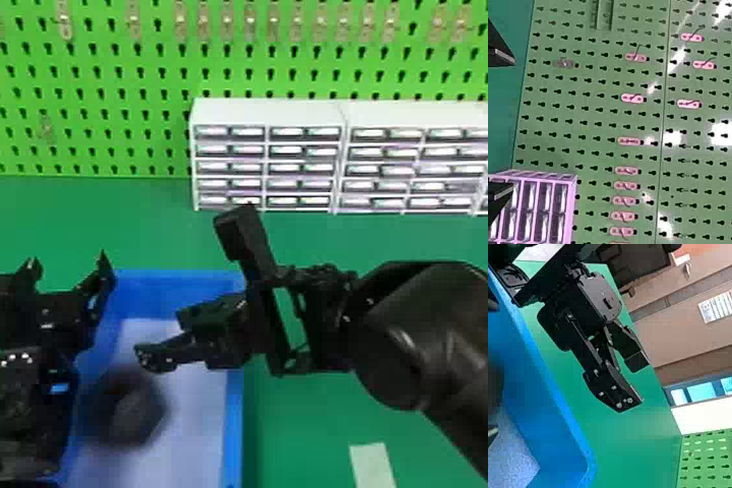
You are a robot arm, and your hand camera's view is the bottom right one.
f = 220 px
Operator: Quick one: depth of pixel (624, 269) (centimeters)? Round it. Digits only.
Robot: 189
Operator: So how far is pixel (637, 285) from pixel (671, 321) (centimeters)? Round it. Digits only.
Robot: 56
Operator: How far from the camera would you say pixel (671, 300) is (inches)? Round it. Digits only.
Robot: 93
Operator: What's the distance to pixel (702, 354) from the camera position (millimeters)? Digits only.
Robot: 2304
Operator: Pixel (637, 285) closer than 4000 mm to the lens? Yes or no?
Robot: Yes
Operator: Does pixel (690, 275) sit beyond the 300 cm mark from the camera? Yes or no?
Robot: No
